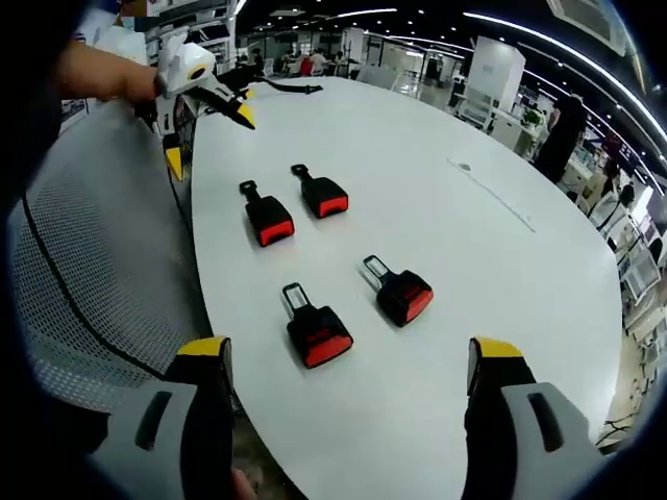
Q: Report the depth value at pixel x=482, y=191.
[a] 466 mm
[b] 314 mm
[c] 690 mm
A: [a] 466 mm
Q: For this image, determine the depth of pixel x=216, y=188.
[a] 335 mm
[b] 163 mm
A: [a] 335 mm
Q: Depth estimate for pixel x=419, y=300, please.
[a] 464 mm
[b] 220 mm
A: [b] 220 mm
Q: Is pixel x=436, y=165 in excess of 800 mm from the lens?
[a] No
[b] Yes
A: [a] No
Q: If I'm looking through this camera, how far away is pixel x=468, y=260?
[a] 584 mm
[b] 297 mm
[c] 1146 mm
[d] 2252 mm
A: [b] 297 mm
Q: What distance is pixel x=388, y=291 from the camera at?
[a] 226 mm
[b] 518 mm
[c] 342 mm
A: [a] 226 mm
Q: Tell me how far into the scene pixel x=283, y=404 sits, measured from the camera.
[a] 156 mm
[b] 320 mm
[c] 659 mm
A: [a] 156 mm
